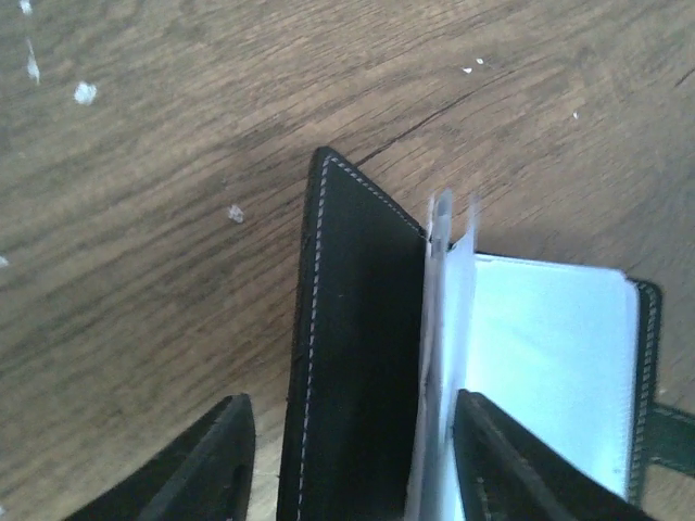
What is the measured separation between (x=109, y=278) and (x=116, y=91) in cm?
6.7

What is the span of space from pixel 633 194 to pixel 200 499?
0.715ft

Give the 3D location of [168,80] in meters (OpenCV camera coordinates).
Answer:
(-0.067, -0.067, 0.154)

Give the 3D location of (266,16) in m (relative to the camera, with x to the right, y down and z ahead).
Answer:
(-0.034, -0.098, 0.168)

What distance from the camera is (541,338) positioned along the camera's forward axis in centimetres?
13.9

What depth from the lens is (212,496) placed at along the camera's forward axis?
72 millimetres

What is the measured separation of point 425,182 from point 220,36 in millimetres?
97

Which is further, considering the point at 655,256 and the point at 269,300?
the point at 655,256

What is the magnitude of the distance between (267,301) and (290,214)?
0.109 ft

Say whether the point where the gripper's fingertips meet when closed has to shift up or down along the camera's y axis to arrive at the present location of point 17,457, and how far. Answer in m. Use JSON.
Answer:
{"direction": "down", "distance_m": 0.023}

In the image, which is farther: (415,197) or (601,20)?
(601,20)

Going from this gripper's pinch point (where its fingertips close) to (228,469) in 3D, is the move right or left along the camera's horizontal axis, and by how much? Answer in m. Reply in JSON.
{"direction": "left", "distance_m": 0.023}

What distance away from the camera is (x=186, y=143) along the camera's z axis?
0.500 feet

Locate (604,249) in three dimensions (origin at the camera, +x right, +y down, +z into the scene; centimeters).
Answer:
(11.4, -0.7, 19.1)

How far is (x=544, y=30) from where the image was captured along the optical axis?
0.660 feet

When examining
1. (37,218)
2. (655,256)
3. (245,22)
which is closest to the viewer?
(37,218)

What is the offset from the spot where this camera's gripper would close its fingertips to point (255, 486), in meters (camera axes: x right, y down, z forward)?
(-0.033, 0.040, 0.046)

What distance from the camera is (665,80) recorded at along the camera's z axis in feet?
0.708

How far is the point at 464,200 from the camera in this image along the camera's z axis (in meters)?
0.177

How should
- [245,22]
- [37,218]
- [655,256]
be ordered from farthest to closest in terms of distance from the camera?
[655,256]
[245,22]
[37,218]

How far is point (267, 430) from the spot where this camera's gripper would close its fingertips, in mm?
62

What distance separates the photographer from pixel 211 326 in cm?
14.5

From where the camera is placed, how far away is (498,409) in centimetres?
8.1

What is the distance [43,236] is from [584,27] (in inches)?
9.88

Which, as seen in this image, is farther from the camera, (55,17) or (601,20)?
(601,20)

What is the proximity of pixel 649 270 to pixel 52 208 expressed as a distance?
0.802 ft

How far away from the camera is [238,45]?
0.163 m
